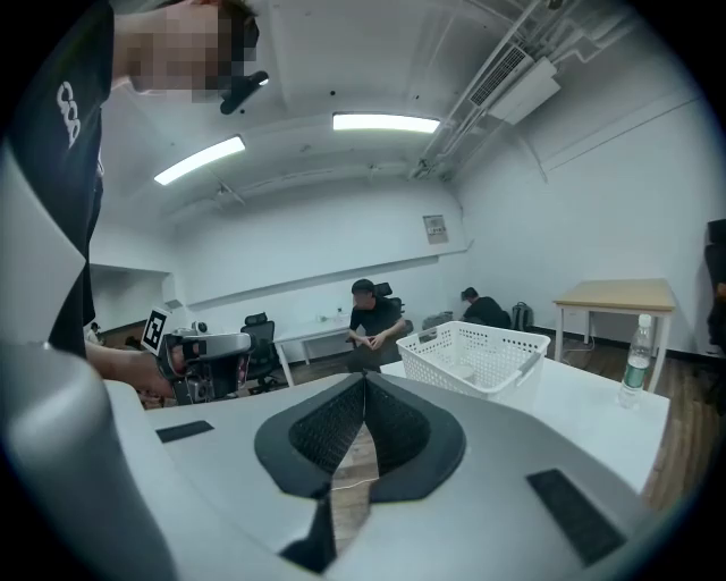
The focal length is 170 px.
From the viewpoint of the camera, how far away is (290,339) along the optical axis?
191.7 cm

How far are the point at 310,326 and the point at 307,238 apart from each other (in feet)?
4.94

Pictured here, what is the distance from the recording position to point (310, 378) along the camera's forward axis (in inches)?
90.76

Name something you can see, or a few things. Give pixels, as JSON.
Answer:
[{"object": "clear bottle", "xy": [638, 358]}]

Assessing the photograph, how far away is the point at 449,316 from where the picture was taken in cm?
287.6

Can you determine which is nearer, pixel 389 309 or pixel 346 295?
pixel 389 309

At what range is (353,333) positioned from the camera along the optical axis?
5.796 ft

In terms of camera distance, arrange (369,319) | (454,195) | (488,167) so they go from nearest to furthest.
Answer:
(369,319), (488,167), (454,195)

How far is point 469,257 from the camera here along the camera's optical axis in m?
3.19

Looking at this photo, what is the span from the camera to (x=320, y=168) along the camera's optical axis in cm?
235.3

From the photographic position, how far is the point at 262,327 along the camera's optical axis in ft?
7.65

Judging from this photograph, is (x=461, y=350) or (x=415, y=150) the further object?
(x=415, y=150)

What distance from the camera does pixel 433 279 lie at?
122.98 inches

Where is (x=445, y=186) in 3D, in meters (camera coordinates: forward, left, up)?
(3.135, -1.724, 2.191)

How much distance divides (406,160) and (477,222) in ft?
5.65

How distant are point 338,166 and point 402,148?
3.811ft

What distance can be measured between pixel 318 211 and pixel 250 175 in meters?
1.33

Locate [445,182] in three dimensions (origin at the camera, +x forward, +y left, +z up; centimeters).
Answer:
(313.4, -174.0, 230.9)
